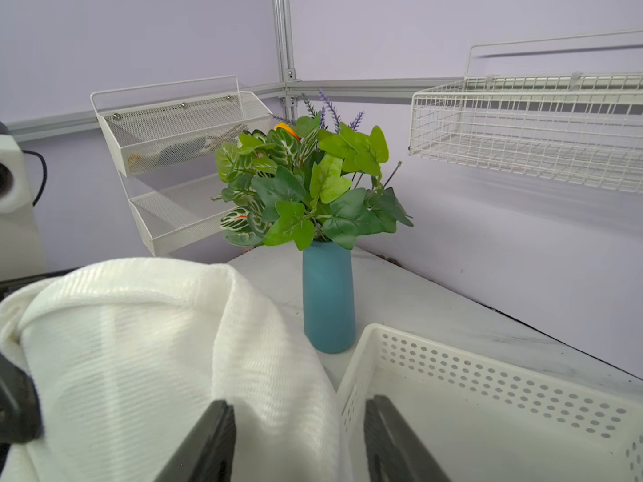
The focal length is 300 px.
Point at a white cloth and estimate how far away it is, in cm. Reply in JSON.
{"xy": [134, 339], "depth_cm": 10.0}
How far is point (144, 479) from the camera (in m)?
0.094
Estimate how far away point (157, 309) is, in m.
0.103
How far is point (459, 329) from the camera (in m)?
0.567
